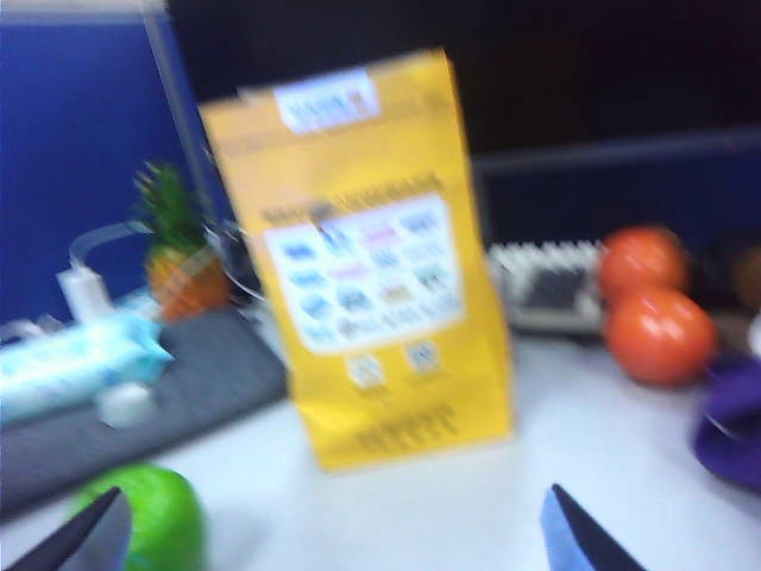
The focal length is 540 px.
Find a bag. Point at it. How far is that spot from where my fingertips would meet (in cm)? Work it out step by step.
Where the fingertips would meet: at (336, 494), depth ≈ 9.6 cm
Bag: at (345, 169), depth ≈ 32.3 cm
Ahead = object depth - fingertip depth = 32.3 - 9.6 = 22.7 cm
Right of the fingertips ≈ -1.6 cm
Down from the fingertips ≈ -10.5 cm
Distance = sqrt(ahead^2 + right^2 + down^2) = sqrt(22.7^2 + (-1.6)^2 + (-10.5)^2) = 25.1 cm
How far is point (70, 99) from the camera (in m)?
0.76
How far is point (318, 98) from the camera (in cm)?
30.5
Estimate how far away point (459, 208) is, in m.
0.35
